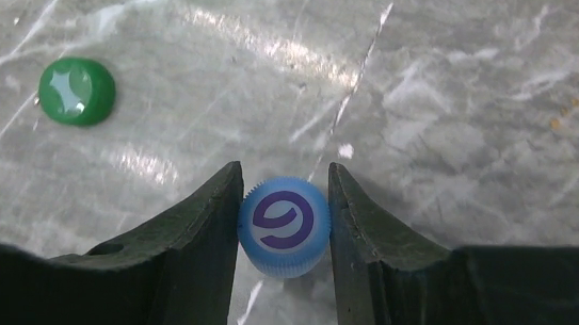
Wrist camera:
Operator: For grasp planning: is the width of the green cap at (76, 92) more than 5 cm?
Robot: No.
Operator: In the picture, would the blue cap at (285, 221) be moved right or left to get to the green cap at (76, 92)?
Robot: Left.
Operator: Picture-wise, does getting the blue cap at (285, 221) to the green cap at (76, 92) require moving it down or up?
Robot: Up.
